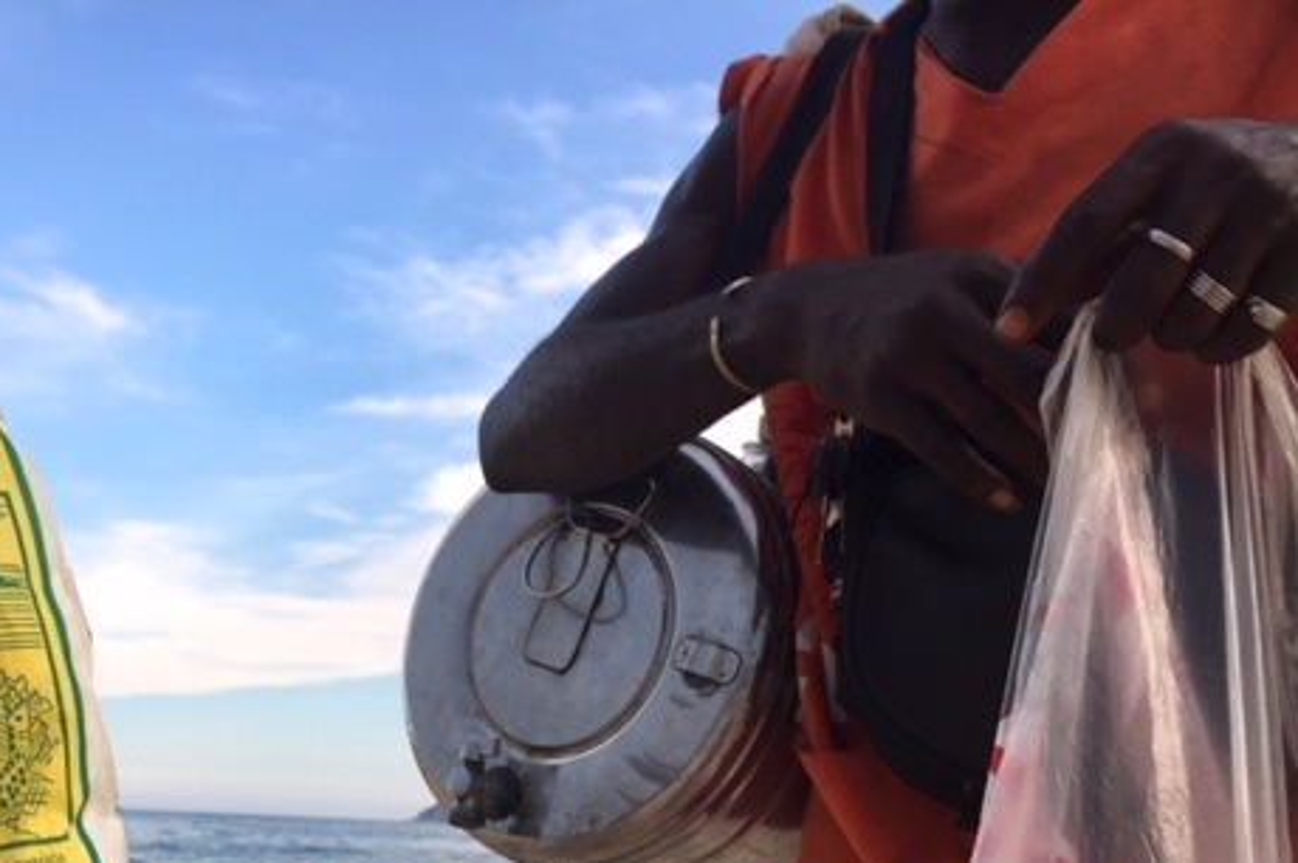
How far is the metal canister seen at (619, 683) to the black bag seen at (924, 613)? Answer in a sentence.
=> The distance is about 0.27 meters.
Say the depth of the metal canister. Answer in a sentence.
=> The depth is 1.69 meters.
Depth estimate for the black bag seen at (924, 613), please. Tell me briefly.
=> 1.48 meters, roughly.
